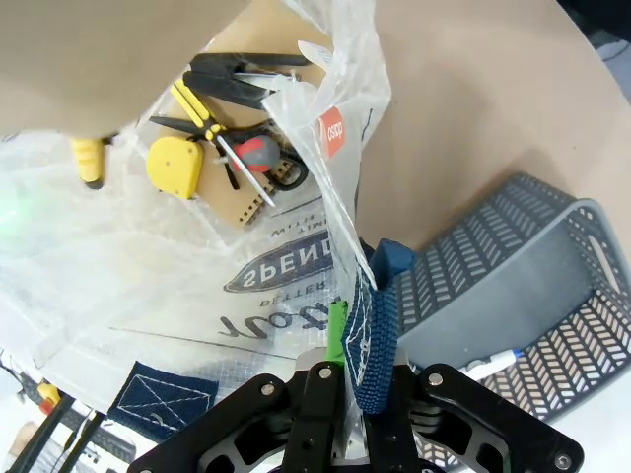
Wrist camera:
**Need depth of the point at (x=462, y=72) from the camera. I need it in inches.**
11.6 in

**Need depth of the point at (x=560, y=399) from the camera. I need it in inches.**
11.7 in

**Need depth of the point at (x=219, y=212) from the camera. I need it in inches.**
15.1 in

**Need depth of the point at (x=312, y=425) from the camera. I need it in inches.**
3.2 in

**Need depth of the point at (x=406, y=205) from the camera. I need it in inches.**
14.2 in

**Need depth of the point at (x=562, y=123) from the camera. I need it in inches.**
11.7 in

